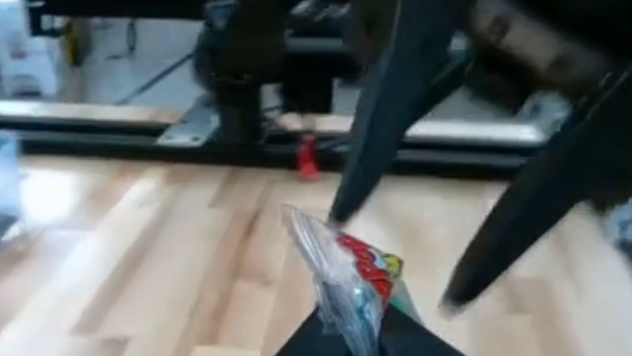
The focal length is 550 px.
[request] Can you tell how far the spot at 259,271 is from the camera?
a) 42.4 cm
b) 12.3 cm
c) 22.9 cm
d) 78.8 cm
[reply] a
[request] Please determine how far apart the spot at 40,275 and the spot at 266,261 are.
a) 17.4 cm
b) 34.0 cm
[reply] a
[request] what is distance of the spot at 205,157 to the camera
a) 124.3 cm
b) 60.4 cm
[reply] b
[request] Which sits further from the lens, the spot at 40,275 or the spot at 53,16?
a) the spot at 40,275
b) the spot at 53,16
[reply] b
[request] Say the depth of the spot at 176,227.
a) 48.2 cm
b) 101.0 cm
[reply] a
